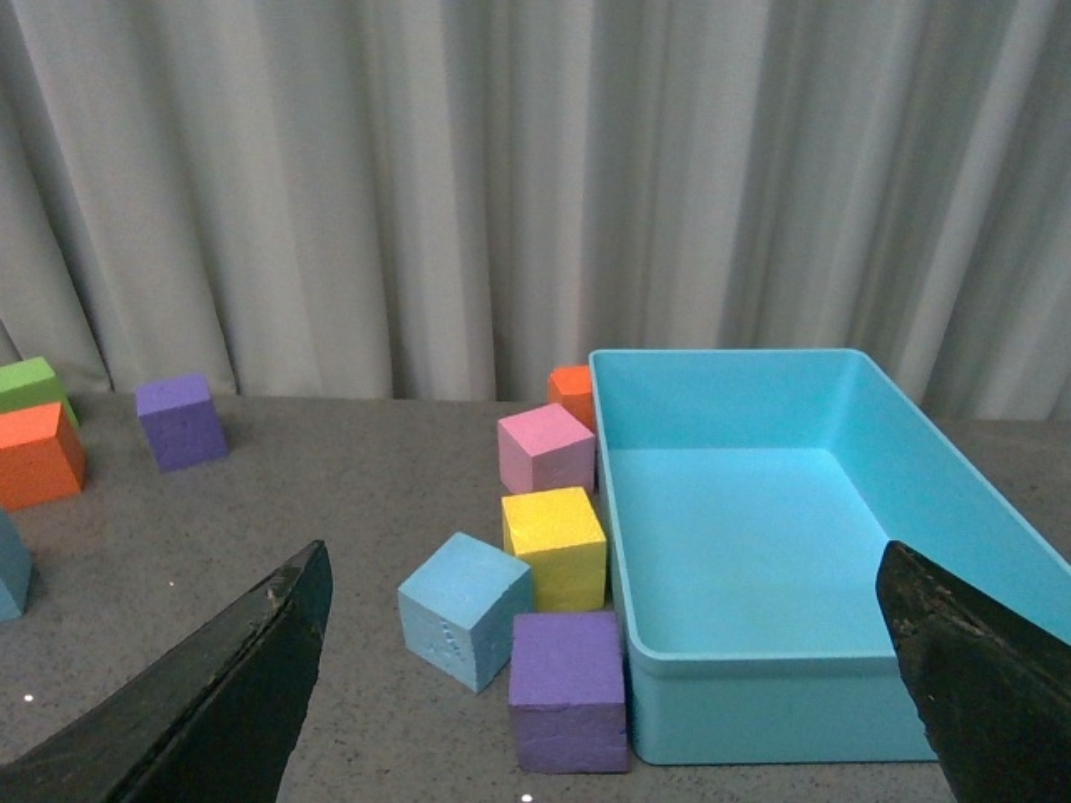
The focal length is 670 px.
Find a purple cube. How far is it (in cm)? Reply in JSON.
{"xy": [566, 676], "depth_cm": 34.5}
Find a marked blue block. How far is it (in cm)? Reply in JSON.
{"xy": [459, 603], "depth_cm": 39.4}
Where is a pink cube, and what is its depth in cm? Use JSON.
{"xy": [544, 447], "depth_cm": 52.4}
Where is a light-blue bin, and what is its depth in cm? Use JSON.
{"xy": [763, 472], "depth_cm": 59.8}
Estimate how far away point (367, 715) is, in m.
0.394
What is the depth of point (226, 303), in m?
0.695
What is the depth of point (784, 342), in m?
0.717
